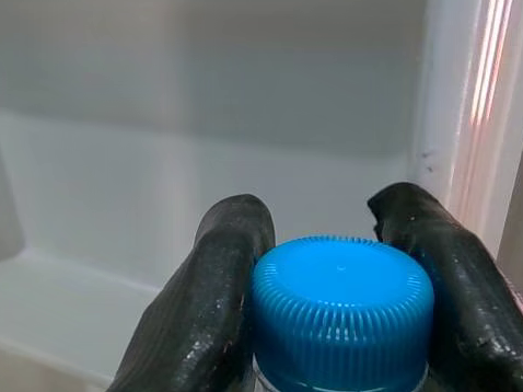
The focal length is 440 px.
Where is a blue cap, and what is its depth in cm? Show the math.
Pixel: (343, 304)
Endpoints: (255, 324), (430, 324)
Size in the image = 430 − 255 = 175 px
Real size ≈ 2.6 cm
Depth = focal length × real size ÷ size in the image = 440 × 2.6 ÷ 175 = 6.5 cm
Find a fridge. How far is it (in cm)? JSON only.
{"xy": [143, 123], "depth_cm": 23.4}
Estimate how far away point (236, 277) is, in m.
0.068
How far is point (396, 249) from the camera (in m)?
0.088
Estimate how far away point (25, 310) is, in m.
0.277
